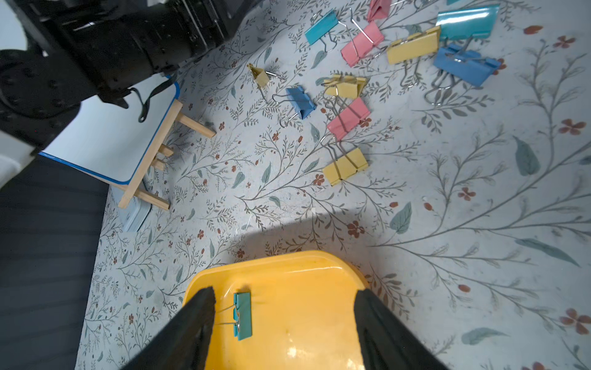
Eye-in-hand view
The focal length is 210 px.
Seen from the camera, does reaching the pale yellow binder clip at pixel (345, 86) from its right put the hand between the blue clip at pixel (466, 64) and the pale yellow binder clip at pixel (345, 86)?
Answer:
yes
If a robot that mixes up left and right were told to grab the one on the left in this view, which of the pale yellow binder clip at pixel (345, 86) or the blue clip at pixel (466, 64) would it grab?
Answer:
the blue clip
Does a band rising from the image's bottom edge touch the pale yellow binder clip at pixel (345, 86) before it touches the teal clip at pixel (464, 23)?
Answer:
yes
